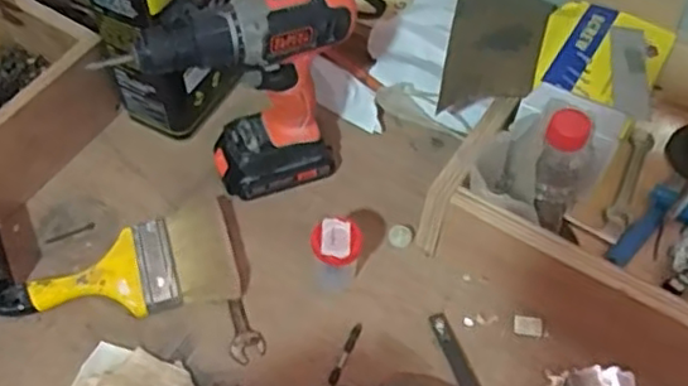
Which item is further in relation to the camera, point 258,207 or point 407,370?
point 258,207

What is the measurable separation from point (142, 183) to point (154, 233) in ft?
0.27

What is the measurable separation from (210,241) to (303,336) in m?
0.12

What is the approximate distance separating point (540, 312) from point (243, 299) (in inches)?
10.45

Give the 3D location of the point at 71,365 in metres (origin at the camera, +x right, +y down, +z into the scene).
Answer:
(-0.244, 0.155, 0.638)

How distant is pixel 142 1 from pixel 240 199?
0.734 ft

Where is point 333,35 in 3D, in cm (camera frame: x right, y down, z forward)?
(-1.0, -13.5, 62.9)

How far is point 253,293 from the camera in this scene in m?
0.68

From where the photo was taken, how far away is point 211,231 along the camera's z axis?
70.1 cm

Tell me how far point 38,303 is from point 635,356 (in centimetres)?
52.3

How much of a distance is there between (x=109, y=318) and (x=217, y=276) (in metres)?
0.11

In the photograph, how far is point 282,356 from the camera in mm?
652

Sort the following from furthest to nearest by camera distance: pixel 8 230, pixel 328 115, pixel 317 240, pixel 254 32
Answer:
pixel 328 115 > pixel 8 230 > pixel 317 240 > pixel 254 32

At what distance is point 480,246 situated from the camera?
2.286ft

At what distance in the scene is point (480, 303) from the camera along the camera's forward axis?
0.69m

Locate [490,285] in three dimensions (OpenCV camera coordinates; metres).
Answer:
(0.129, 0.083, 0.695)

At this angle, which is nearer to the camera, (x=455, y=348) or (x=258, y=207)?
(x=455, y=348)

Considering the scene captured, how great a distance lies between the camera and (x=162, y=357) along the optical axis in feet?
2.12

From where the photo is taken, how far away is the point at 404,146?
0.79 m

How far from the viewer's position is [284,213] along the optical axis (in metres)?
0.74

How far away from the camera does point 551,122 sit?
1.973ft

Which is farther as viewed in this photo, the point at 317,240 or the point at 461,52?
the point at 461,52

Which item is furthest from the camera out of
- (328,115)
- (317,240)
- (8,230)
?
(328,115)
